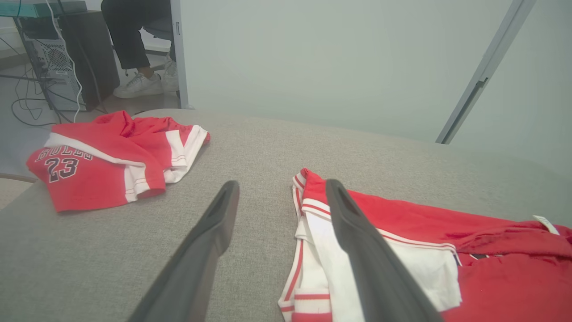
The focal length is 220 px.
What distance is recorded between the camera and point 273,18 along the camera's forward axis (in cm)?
64.5

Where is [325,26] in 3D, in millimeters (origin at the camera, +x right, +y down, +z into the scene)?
(120, -442, 652)

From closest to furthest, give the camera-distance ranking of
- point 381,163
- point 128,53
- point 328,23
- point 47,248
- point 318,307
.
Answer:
point 318,307
point 47,248
point 381,163
point 328,23
point 128,53

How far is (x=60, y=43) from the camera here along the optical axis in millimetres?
846

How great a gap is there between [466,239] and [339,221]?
264 mm

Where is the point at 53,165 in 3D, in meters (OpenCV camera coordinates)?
(-0.267, -0.008, 0.239)

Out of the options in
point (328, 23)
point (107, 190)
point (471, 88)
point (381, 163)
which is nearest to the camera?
point (107, 190)

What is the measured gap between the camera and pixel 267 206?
0.266 m

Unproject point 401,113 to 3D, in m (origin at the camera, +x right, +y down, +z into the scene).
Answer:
(0.422, -0.217, 0.801)

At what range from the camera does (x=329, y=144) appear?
41.5 centimetres

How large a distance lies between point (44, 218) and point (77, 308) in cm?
12.0

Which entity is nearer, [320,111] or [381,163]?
[381,163]

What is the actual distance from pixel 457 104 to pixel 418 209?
73.0 centimetres

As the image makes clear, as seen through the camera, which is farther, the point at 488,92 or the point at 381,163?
the point at 488,92

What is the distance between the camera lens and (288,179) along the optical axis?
31.0 cm

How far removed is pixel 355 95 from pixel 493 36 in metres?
0.452

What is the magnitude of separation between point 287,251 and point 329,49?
674mm

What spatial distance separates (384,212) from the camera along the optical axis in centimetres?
27.1

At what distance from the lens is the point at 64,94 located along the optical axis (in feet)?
3.278

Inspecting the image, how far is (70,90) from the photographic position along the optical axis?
991 millimetres

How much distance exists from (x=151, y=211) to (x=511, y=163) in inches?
28.95

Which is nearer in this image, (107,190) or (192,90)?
(107,190)

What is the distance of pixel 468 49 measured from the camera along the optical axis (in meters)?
0.672
